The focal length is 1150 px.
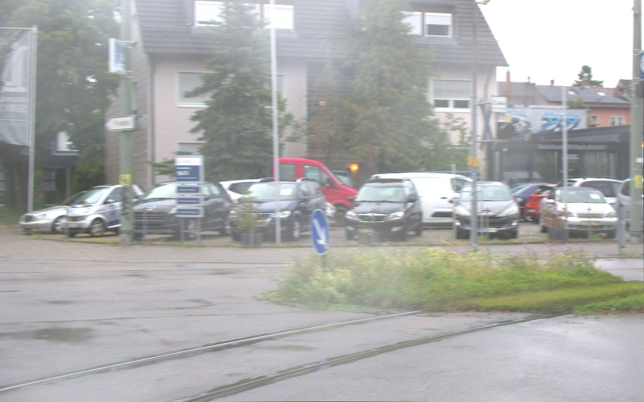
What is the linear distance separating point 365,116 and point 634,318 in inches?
1427

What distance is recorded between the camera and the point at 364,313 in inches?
522

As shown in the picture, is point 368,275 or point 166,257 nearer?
point 368,275

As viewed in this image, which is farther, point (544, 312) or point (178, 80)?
point (178, 80)

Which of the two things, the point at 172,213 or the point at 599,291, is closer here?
the point at 599,291

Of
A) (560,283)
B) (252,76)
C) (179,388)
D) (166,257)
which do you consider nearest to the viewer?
(179,388)

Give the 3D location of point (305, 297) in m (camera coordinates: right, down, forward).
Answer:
(-0.18, 1.27, 14.45)

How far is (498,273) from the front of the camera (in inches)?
631

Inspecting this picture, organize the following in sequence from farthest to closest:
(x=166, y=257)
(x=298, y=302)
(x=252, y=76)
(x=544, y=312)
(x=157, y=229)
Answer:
1. (x=252, y=76)
2. (x=157, y=229)
3. (x=166, y=257)
4. (x=298, y=302)
5. (x=544, y=312)

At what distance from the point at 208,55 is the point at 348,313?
3525 centimetres

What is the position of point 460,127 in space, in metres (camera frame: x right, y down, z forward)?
(5.79, -2.84, 47.51)

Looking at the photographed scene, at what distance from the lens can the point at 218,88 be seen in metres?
42.8

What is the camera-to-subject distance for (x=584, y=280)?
16.4 metres

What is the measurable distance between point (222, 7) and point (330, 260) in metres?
34.4

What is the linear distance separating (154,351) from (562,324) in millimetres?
4533

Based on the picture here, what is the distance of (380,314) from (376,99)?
33618 mm

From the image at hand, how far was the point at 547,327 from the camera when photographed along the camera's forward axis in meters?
12.0

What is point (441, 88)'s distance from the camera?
50653 mm

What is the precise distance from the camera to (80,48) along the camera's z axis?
41.4 meters

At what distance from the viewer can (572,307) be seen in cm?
1344

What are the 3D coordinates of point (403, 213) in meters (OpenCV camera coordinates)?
(2.14, 0.42, 29.56)

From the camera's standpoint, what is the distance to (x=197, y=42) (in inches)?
1853

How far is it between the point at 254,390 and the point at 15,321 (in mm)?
4992
